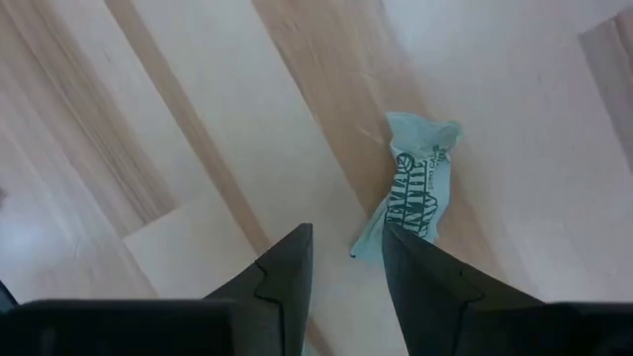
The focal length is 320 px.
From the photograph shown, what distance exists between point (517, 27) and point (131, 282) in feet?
0.56

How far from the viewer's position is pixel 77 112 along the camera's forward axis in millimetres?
117

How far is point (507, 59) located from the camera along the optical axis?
0.357 feet

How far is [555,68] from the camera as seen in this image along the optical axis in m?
0.11

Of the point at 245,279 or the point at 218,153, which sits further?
the point at 218,153

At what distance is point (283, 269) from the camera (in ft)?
0.23

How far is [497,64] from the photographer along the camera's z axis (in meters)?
0.11

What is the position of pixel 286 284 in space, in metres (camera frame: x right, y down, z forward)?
(-0.006, 0.021, 0.065)

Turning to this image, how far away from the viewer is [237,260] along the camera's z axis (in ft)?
0.41

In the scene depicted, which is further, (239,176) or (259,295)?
(239,176)

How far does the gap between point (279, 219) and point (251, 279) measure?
55 millimetres

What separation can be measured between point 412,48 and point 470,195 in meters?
0.06

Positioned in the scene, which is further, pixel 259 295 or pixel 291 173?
pixel 291 173

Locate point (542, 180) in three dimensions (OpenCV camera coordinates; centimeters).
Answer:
(8.2, 0.0, 11.6)

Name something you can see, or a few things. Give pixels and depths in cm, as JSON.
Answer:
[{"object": "crumpled Stevia packet", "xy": [413, 194], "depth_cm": 11.4}]

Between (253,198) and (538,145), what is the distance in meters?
0.10

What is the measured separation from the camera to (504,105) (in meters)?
0.11

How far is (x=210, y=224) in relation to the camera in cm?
12.3
